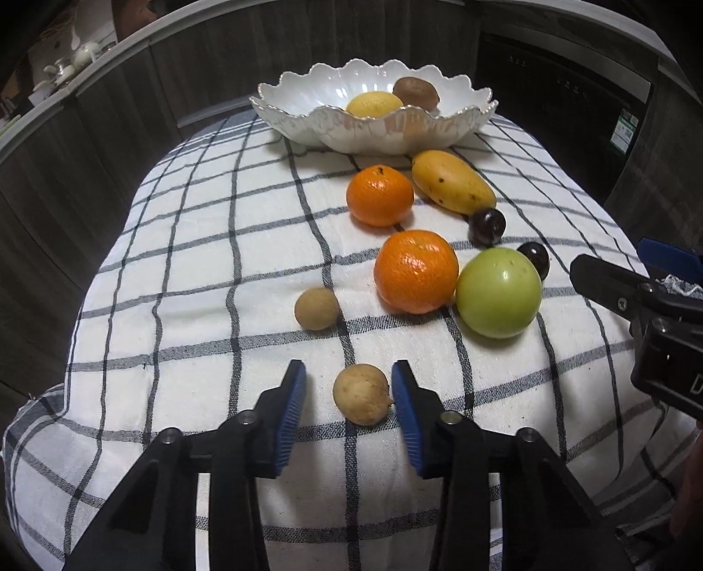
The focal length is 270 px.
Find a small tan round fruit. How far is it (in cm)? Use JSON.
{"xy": [360, 395], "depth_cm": 10.1}
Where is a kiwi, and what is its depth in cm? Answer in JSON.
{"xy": [415, 93], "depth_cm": 25.8}
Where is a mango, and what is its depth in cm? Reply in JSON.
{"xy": [452, 181], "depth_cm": 17.3}
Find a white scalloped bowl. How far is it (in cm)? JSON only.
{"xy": [374, 131], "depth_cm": 18.5}
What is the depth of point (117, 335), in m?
0.15
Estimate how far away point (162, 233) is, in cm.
20.2
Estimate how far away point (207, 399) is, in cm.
12.3
